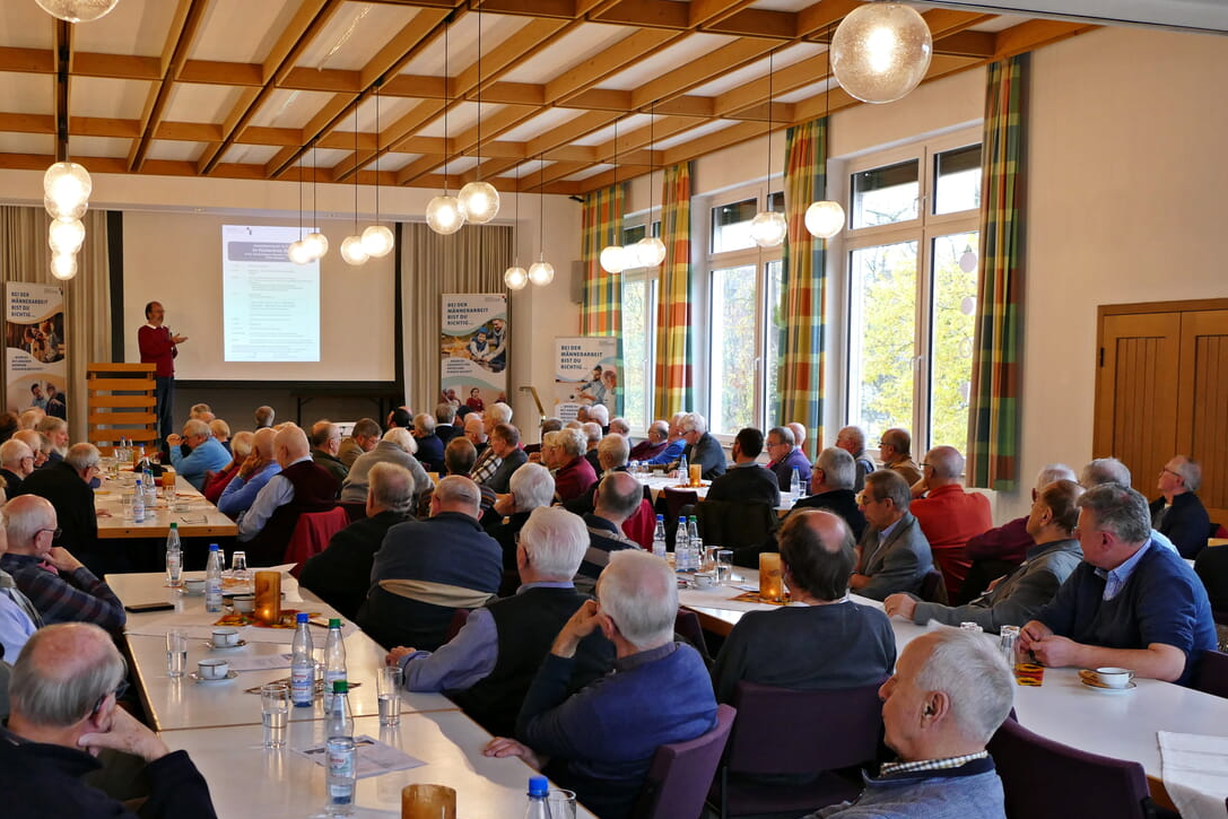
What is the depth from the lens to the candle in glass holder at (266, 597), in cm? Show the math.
Edge pixels: (268, 569), (268, 625)
True span across the line of sight ~ 20.7 cm
Span in the image = 625 - 569 = 56 px
Focal length ~ 1230 px
Distance = focal length * true span / span in the image = 1230 * 20.7 / 56 = 454.7 cm
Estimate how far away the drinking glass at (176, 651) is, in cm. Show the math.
Edge pixels: (176, 629), (176, 678)
True span across the line of sight ~ 14.8 cm
Span in the image = 678 - 629 = 49 px
Distance = focal length * true span / span in the image = 1230 * 14.8 / 49 = 371.5 cm
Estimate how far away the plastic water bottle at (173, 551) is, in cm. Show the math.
Edge pixels: (174, 522), (173, 589)
True span across the line of sight ~ 30.0 cm
Span in the image = sqrt((174 - 173)**2 + (589 - 522)**2) = 67 px
Distance = focal length * true span / span in the image = 1230 * 30.0 / 67 = 550.7 cm
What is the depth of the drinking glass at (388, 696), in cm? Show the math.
Edge pixels: (388, 664), (388, 727)
True span across the line of sight ~ 18.0 cm
Span in the image = 727 - 664 = 63 px
Distance = focal length * true span / span in the image = 1230 * 18.0 / 63 = 351.4 cm
